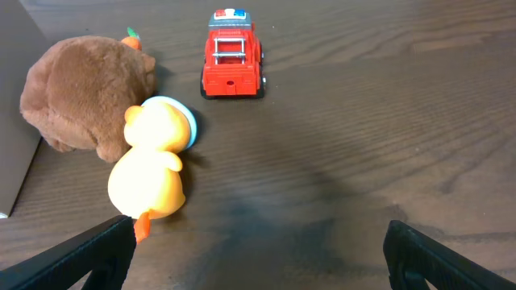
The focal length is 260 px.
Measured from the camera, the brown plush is 20 cm away.
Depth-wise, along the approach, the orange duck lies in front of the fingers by 9 cm.
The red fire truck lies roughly 18 cm from the fingertips.
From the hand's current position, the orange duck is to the left.
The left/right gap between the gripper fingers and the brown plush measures 13 cm to the left.
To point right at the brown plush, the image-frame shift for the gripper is up.
